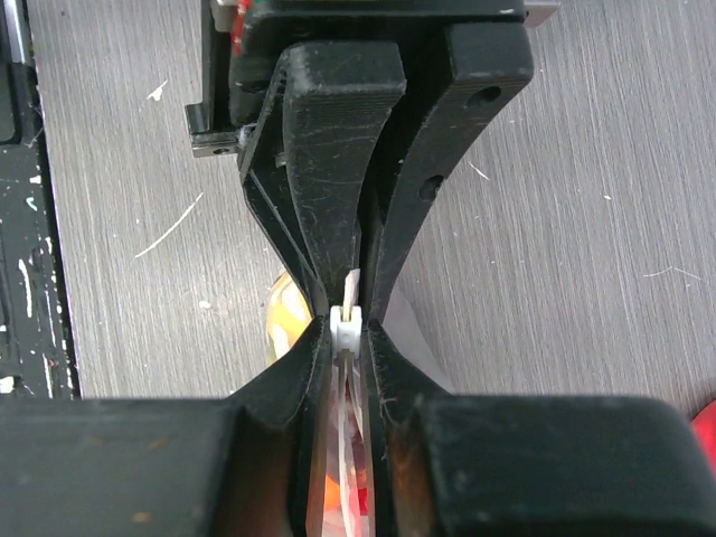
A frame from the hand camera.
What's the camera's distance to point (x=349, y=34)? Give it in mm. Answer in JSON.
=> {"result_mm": 83}
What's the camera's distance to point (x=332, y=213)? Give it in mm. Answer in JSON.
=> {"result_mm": 117}
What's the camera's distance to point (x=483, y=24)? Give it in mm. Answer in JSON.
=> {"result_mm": 89}
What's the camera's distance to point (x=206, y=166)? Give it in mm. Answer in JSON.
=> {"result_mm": 384}
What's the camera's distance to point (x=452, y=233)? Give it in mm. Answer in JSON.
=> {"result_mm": 394}
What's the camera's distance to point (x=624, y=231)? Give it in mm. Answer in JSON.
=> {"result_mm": 402}
